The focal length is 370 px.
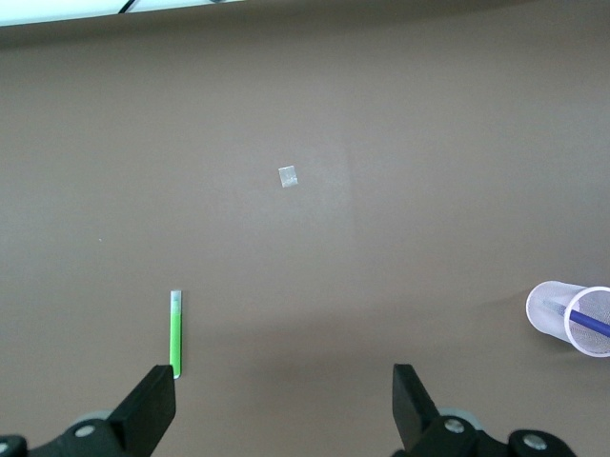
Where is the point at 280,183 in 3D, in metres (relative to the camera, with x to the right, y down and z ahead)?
(-0.042, -0.076, 0.570)

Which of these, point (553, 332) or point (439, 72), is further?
point (439, 72)

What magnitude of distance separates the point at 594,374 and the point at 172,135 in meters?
0.749

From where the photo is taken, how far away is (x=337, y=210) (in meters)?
0.569

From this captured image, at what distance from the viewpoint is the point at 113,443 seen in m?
0.098

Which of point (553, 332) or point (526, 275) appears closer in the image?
point (553, 332)

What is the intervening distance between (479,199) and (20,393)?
0.768 m

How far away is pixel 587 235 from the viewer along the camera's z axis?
568 mm

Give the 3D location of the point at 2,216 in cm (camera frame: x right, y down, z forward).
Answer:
(-47.5, -2.5, 57.0)

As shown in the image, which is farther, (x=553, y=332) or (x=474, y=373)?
(x=474, y=373)

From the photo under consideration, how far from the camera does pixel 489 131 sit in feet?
1.874

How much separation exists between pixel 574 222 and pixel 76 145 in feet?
2.572

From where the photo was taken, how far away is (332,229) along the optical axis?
0.568 metres

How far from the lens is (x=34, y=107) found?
57.3cm

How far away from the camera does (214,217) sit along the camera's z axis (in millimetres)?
569

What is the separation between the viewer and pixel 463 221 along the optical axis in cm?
56.8

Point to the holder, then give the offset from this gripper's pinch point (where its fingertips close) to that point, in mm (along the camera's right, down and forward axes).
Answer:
[575, 317], offset (370, 52, 328)

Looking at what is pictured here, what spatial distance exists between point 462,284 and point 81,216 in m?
0.599
